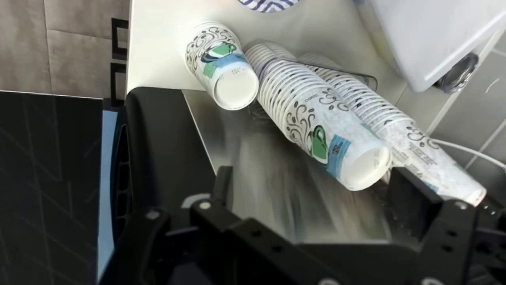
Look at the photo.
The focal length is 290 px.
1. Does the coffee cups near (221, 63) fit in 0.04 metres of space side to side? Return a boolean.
false
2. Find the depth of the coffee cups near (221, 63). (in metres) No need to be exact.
0.35
